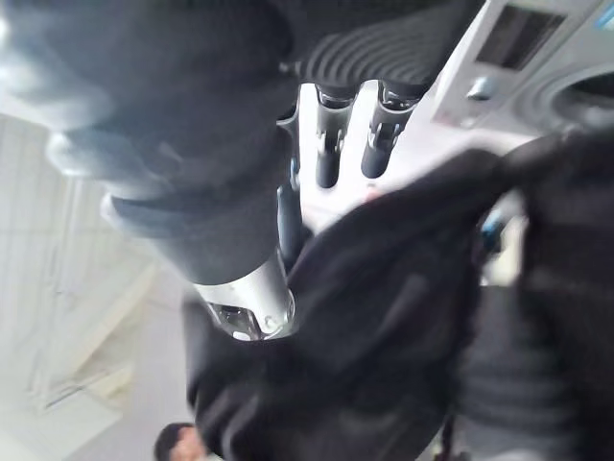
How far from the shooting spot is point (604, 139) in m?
0.092

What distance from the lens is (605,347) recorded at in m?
0.126

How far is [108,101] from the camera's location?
0.034 metres

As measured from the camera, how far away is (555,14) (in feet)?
1.247

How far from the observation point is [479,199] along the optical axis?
113 millimetres

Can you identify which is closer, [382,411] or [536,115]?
[382,411]

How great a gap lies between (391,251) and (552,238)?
0.184 ft

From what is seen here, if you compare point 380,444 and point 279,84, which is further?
point 380,444

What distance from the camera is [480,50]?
46.8 cm

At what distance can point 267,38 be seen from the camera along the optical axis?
1.49 inches

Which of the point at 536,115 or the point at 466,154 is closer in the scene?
the point at 466,154

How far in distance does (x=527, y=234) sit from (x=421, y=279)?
4.7 cm

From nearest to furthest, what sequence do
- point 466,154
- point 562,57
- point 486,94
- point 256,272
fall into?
point 256,272 < point 466,154 < point 562,57 < point 486,94

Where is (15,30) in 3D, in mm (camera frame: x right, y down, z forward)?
(-28, -21, 27)

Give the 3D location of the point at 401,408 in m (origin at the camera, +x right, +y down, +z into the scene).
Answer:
(0.036, 0.059, 0.103)

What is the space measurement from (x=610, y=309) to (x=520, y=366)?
0.062 m

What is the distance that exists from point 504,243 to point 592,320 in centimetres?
5.3

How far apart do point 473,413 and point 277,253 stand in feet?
0.332

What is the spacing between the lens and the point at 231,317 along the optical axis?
84 mm

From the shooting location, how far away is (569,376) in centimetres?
9.8

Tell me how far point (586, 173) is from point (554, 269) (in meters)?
0.034

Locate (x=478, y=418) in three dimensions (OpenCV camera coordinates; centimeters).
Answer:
(6.7, 6.6, 10.9)

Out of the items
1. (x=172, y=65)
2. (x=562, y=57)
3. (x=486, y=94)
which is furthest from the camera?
(x=486, y=94)
